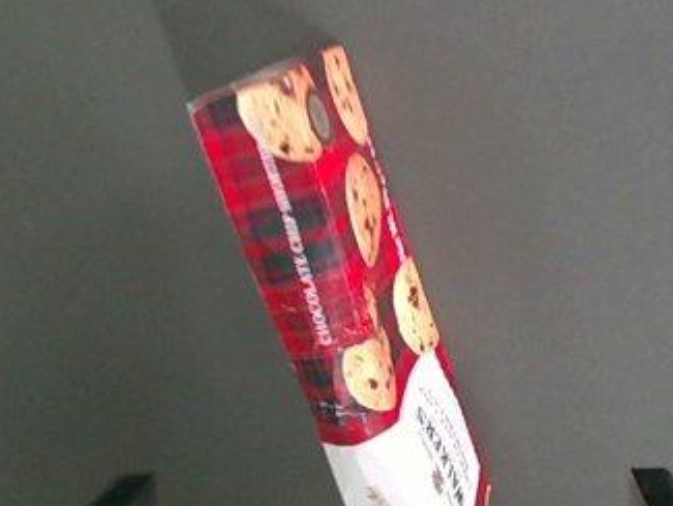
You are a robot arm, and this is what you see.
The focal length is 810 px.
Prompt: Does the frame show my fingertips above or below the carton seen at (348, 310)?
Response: Below

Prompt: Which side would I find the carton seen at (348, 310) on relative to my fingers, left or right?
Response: Left

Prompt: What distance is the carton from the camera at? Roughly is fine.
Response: 30 cm

